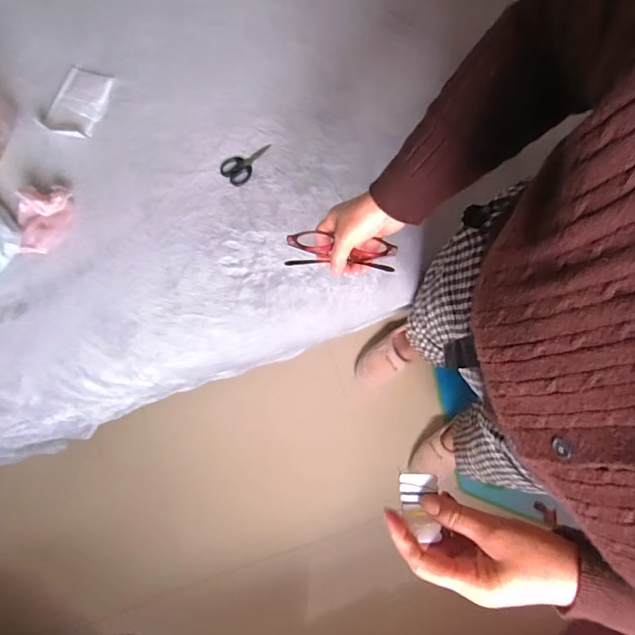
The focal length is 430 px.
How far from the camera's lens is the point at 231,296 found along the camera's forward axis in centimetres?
80.0

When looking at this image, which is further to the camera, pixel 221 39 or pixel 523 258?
pixel 221 39

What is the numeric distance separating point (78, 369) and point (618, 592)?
0.82m

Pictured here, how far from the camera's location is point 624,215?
17.9 cm

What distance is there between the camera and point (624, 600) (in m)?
0.28

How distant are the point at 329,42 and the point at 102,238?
2.093 feet

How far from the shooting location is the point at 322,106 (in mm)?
904

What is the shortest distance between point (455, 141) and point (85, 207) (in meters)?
0.75

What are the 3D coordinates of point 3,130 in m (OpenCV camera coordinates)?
(-0.595, -0.356, 0.808)

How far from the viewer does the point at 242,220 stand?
83.7 centimetres

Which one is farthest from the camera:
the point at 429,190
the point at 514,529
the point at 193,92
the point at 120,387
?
the point at 193,92

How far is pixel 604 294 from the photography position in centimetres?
19.9

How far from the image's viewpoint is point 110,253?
2.693 ft

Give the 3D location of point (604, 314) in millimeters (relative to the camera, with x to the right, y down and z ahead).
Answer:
(136, -1, 202)

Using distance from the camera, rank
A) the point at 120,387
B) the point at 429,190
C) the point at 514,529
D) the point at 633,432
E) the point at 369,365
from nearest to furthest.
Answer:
the point at 633,432
the point at 514,529
the point at 429,190
the point at 120,387
the point at 369,365

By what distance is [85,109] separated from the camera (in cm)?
89.8

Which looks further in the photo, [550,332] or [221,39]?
[221,39]

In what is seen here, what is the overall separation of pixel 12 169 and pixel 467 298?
926 millimetres

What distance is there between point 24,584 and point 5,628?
4.90 inches

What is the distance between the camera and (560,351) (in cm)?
22.9

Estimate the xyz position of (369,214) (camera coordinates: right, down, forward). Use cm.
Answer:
(5.7, -11.2, 46.5)

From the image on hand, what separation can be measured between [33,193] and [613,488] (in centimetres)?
97.1

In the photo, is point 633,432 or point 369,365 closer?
point 633,432
